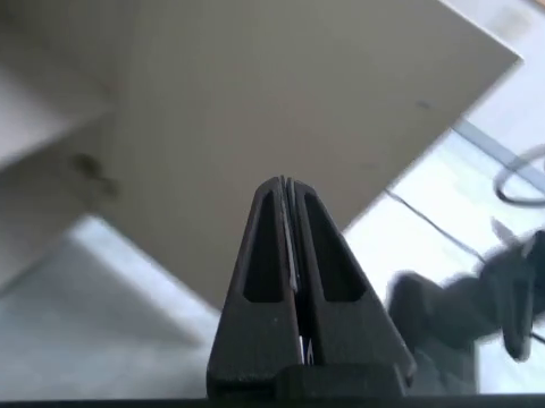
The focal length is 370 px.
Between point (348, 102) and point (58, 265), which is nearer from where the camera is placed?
point (348, 102)

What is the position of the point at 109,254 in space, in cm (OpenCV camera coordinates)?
(-37.8, 11.7, 84.4)

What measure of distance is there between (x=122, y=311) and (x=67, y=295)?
114mm

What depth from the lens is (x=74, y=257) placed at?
2.623ft

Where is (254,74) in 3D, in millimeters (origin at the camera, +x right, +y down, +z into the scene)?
(-23, -167, 479)

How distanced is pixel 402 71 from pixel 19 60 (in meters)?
0.533

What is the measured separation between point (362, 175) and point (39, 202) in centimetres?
59.3

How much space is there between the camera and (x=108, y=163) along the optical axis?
67.5 cm

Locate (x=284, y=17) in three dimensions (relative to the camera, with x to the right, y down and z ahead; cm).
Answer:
(1.3, -21.5, 43.0)

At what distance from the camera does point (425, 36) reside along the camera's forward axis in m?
0.393

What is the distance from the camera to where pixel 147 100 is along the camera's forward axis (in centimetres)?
55.9

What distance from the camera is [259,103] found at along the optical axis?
50.3cm

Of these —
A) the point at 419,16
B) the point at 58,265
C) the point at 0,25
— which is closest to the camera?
the point at 419,16

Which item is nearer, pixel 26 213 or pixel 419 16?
pixel 419 16

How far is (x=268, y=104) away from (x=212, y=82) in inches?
3.24

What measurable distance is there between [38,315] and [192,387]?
0.337 metres

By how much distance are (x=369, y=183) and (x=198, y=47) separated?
0.948ft

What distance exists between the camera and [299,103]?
0.487 metres

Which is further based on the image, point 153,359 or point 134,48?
point 153,359

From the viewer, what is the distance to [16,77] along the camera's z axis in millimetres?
506

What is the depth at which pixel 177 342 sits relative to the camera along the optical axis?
79.1 centimetres

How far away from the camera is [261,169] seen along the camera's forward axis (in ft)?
1.852

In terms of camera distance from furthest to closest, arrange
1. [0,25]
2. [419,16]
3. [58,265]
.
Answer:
[58,265], [0,25], [419,16]
